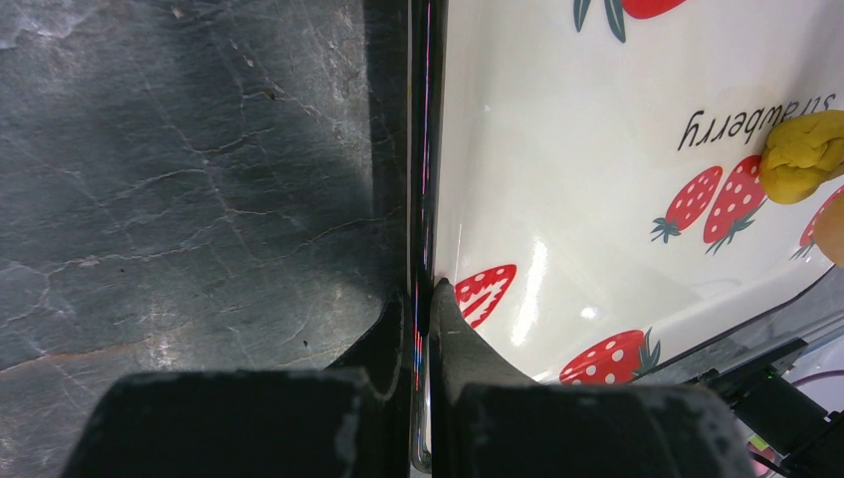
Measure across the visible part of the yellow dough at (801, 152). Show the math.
Physical span ≈ 3.8 cm
Opposite edges: (801, 117), (801, 199)
Span in pixels = 199 − 117 = 82 px
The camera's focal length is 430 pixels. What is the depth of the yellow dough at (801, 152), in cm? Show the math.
Distance from the camera = focal length × physical span ÷ span in pixels = 430 × 3.8 ÷ 82 = 19.9 cm
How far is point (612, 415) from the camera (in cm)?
3.2
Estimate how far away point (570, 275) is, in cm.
19.1
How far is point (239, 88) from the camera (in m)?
0.093
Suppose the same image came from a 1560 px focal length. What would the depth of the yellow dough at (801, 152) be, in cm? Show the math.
Distance from the camera = focal length × physical span ÷ span in pixels = 1560 × 3.8 ÷ 82 = 72.3 cm
